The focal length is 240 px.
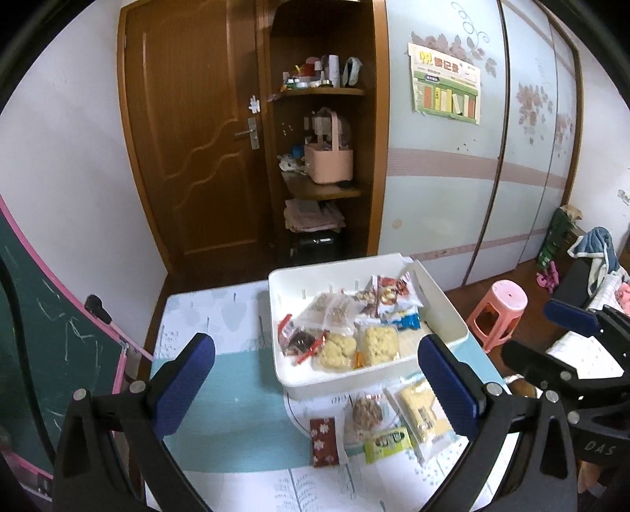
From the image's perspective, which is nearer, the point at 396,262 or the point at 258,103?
the point at 396,262

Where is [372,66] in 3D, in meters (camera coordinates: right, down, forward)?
(0.200, -0.678, 0.594)

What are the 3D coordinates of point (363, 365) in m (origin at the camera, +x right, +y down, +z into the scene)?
(0.080, 0.158, 0.361)

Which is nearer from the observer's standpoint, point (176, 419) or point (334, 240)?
point (176, 419)

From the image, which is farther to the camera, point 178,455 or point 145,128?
point 145,128

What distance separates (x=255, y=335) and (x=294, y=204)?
1.01 metres

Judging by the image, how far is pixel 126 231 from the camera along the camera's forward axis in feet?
3.46

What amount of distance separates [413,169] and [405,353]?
0.76 m

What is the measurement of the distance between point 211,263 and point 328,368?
1.47 m

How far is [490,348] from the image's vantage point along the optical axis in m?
1.01

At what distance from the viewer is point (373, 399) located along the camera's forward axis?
0.34m

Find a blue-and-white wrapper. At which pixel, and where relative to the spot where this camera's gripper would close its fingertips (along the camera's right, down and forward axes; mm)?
(406, 321), offset (177, 69, 300)

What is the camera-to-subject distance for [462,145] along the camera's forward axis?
83.1 centimetres

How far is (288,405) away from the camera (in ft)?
1.12

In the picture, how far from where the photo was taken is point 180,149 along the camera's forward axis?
1.14 m

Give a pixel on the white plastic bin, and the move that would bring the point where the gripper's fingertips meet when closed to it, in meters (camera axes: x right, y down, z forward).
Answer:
(354,378), offset (0.058, 0.121, 0.180)

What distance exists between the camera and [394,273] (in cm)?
53.1

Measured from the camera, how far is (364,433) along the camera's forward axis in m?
0.28

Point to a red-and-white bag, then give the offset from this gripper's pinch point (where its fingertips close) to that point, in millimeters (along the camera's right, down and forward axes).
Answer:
(392, 294), offset (158, 19, 335)

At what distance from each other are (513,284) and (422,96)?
3.548ft
